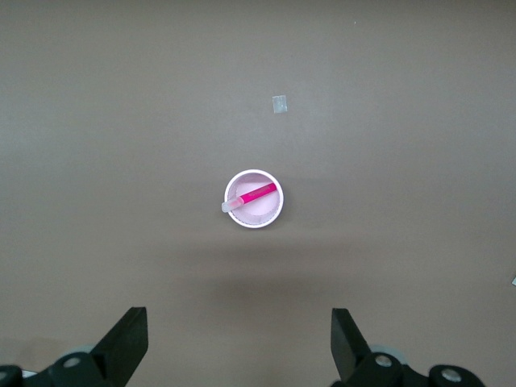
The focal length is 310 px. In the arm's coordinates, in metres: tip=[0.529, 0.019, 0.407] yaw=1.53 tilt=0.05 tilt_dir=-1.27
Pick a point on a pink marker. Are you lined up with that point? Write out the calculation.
Pink marker: at (234, 203)
Going straight down, the gripper lands at: (265, 208)
Error right in the picture ≈ -0.048 m
Error up in the picture ≈ 0.018 m
Picture right, in the arm's axes = (cos(yaw), sin(yaw)) = (cos(1.53), sin(1.53)) = (0.041, 0.999)
Picture up, in the arm's axes = (-sin(yaw), cos(yaw)) = (-0.999, 0.041)
Move = error right * picture right + error up * picture up = -0.048 * (0.041, 0.999) + 0.018 * (-0.999, 0.041) = (-0.020, -0.047) m
New position = tip + move = (0.529, 0.019) + (-0.020, -0.047) = (0.509, -0.028) m
Length of the move = sqrt((-0.020)^2 + (-0.047)^2) = 0.051 m
Lined up (within 0.02 m)? 0.051 >= 0.02, so no
